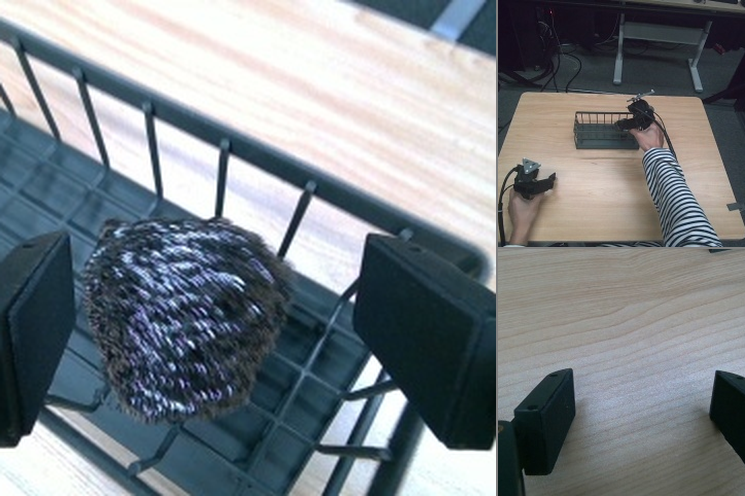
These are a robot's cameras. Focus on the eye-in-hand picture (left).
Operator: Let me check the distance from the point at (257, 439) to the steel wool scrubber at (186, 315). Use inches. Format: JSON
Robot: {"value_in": 3.3}
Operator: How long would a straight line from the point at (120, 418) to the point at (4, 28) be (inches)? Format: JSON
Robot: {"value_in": 5.8}
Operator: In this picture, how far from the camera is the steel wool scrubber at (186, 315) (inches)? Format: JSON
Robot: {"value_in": 4.2}
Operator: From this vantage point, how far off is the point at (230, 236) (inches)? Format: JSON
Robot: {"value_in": 4.6}
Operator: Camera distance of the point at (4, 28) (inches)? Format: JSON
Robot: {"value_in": 5.5}
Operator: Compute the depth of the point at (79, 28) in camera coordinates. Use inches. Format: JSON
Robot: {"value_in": 10.8}
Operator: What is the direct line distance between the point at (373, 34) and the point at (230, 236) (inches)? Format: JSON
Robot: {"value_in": 9.1}
